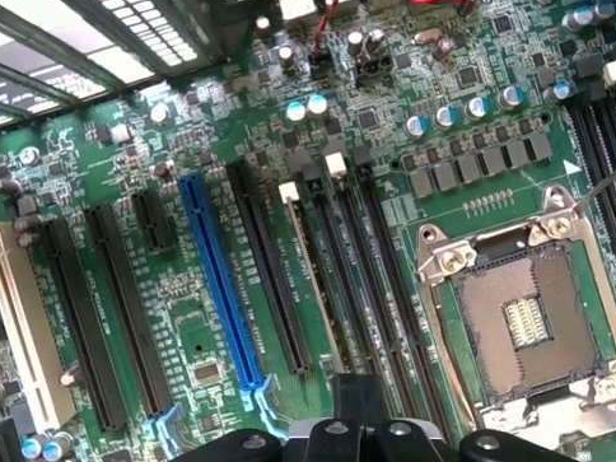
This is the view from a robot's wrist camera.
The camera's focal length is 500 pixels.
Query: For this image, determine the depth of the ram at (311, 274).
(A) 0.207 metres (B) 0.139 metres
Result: A
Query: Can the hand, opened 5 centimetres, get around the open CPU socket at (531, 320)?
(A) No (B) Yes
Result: A
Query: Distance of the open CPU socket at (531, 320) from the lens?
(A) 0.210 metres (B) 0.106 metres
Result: A
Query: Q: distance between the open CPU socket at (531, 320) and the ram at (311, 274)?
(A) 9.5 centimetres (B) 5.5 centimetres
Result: A
